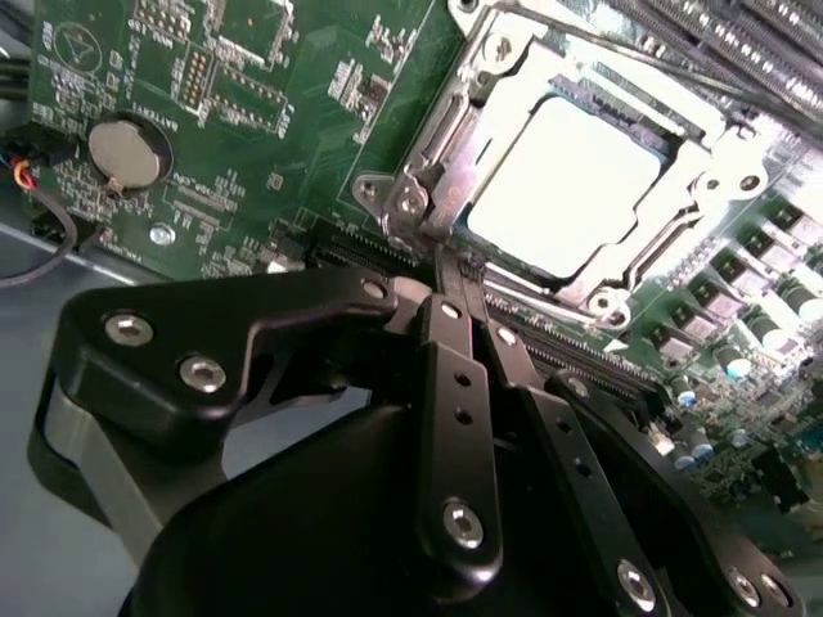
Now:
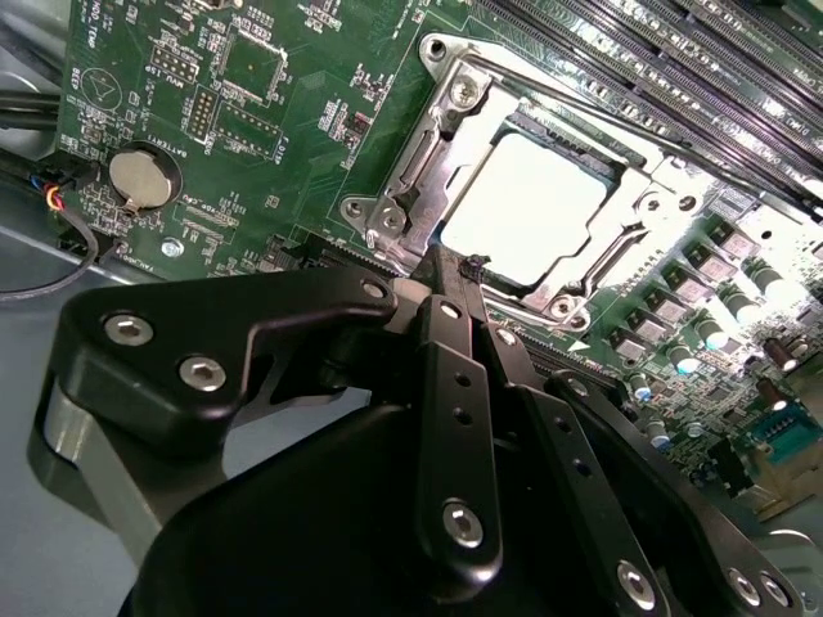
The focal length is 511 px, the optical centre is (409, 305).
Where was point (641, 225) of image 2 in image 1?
[695, 208]
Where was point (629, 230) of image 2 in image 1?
[682, 214]
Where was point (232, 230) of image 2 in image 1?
[229, 215]
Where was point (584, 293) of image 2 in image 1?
[627, 286]
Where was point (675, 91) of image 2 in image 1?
[745, 50]
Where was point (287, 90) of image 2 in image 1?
[293, 49]
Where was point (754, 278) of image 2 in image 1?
[818, 270]
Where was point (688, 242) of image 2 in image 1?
[746, 228]
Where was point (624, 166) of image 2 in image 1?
[680, 139]
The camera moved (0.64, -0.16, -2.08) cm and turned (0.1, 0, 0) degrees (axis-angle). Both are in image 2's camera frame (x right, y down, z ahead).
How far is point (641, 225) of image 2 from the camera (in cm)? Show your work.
Same point in image 1: (695, 208)
Lens distortion: small
Without the rotation = (695, 208) rotated by (-0.1, 0, 0) degrees = (695, 209)
Disparity in x = 695 - 641 = 54 px
Pixels from centre = 695 - 409 = 286 px
Depth = (focal length * move right - pixels from centre * move ahead) / disparity = (511 * 0.64 - 286 * (-2.08)) / 54 = (327.04 - (-594.88)) / 54 = 921.92 / 54 = 17.1 cm
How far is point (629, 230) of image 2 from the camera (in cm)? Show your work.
Same point in image 1: (682, 214)
Lens distortion: small
Without the rotation = (682, 214) rotated by (-0.1, 0, 0) degrees = (682, 215)
Disparity in x = 682 - 629 = 53 px
Pixels from centre = 682 - 409 = 273 px
Depth = (focal length * move right - pixels from centre * move ahead) / disparity = (511 * 0.64 - 273 * (-2.08)) / 53 = (327.04 - (-567.84)) / 53 = 894.88 / 53 = 16.9 cm
